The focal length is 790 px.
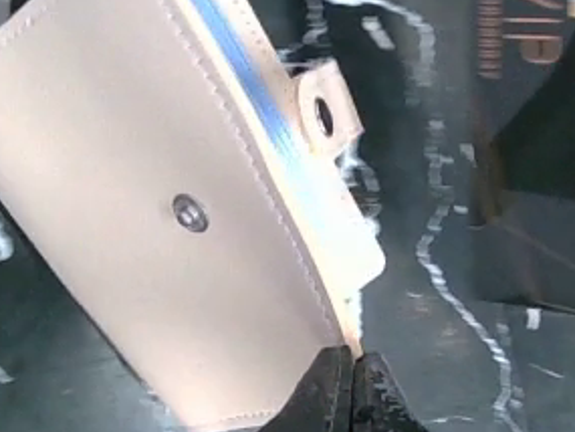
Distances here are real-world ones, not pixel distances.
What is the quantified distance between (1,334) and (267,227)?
0.296 feet

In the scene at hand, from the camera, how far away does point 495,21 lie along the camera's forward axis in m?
0.174

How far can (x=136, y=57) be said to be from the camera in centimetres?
15.2

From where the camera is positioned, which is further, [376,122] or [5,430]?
[376,122]

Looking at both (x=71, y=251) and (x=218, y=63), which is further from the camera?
(x=71, y=251)

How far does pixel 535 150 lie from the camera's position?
17.8 cm

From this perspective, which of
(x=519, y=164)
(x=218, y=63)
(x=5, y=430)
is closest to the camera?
(x=218, y=63)

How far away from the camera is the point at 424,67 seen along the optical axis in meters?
0.244

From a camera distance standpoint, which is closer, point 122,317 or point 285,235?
point 285,235

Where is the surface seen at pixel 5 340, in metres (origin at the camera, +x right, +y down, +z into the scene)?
(-0.071, 0.032, 0.204)

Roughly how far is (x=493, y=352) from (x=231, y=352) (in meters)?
0.124

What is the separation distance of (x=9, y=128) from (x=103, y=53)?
39 millimetres

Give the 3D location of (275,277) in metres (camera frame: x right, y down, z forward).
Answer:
(-0.002, 0.012, 0.156)

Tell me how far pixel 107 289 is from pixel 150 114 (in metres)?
0.057

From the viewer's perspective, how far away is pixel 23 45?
165mm

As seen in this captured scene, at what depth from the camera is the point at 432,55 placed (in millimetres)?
245

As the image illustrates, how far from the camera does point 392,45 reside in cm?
23.9

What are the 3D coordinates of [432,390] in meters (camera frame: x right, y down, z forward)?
(0.049, 0.059, 0.259)

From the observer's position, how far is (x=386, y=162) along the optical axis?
0.242m

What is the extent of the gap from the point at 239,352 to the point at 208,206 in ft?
0.119

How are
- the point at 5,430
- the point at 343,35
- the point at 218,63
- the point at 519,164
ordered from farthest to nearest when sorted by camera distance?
the point at 343,35 > the point at 5,430 > the point at 519,164 > the point at 218,63

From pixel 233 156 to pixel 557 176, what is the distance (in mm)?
77

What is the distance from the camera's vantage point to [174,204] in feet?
0.540
